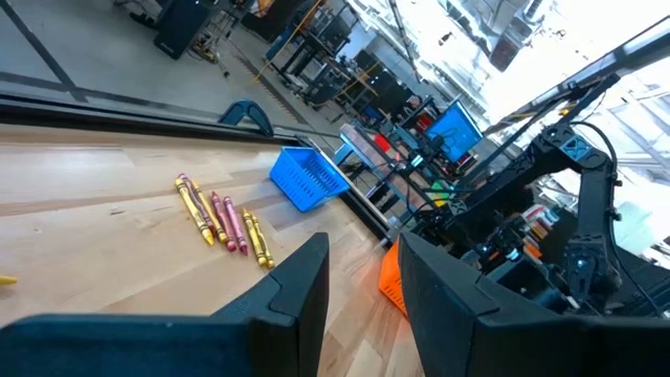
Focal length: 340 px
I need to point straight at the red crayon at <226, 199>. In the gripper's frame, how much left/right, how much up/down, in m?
Aligning the claw with the red crayon at <226, 199> in the end effector's frame takes 0.149 meters to the left and 0.098 meters down.
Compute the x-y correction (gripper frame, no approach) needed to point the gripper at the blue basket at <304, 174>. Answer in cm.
The in-plane displacement from the gripper axis to the blue basket at <304, 174> amounts to 6.5 centimeters to the left and 10.5 centimeters down.
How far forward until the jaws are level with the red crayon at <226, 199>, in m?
The red crayon at <226, 199>: 0.296 meters.
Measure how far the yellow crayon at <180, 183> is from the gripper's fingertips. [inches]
My estimate: 13.0 inches.
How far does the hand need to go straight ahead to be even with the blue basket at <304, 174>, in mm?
The blue basket at <304, 174>: 428 millimeters.
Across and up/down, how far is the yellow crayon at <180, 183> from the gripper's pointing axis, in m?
You'd move 0.187 meters to the left and 0.066 meters down.
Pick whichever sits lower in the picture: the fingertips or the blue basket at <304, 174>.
In the picture, the fingertips appear lower than the blue basket at <304, 174>.
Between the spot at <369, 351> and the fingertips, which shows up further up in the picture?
The fingertips are further up in the picture.
